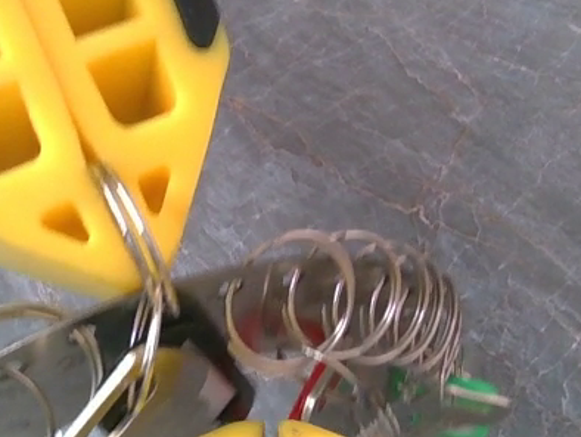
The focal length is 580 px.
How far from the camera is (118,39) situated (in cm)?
7.8

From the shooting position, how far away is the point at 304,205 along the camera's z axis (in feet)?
0.92

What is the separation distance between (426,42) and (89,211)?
31.1cm

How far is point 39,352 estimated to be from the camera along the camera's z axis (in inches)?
3.62

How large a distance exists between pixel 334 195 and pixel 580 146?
12.3 cm

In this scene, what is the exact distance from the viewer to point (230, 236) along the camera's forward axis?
0.27 m

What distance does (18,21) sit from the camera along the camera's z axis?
0.07 m

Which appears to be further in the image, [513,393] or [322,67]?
[322,67]

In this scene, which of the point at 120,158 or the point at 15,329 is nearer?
the point at 120,158

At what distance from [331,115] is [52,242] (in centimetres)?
25.5

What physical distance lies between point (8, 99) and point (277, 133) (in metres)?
0.24

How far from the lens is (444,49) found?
0.34 meters

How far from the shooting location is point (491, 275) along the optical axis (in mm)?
246

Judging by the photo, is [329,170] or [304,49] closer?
[329,170]

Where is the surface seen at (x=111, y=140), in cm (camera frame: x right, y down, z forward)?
(-2.5, -1.1, 7.8)

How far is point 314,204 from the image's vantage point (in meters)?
0.28

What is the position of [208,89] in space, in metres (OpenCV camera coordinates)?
(-0.012, -0.019, 0.084)
